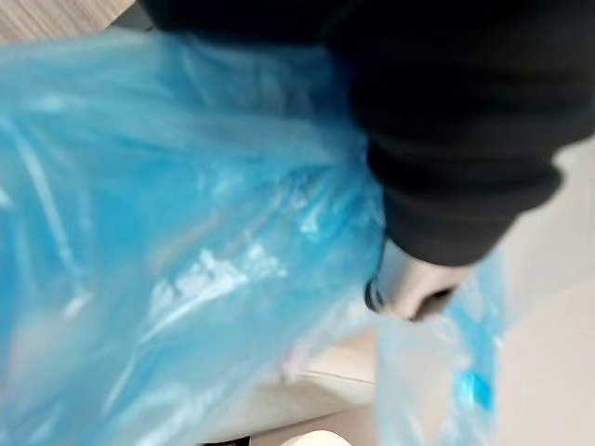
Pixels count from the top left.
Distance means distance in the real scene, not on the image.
spatial distance the spot at x=112, y=147 to the spot at x=123, y=283:
5.4 cm
farther from viewpoint the spot at x=123, y=283 vs the spot at x=19, y=128:
the spot at x=123, y=283
camera-to-spot at x=111, y=403 distance:
12.9 cm
the spot at x=41, y=87 distance from lens:
11.0 cm
the spot at x=235, y=56 depth (from camera):
9.7 cm
camera range to the spot at x=188, y=84:
8.8 cm
camera-to-spot at x=112, y=147 distance:
9.1 cm
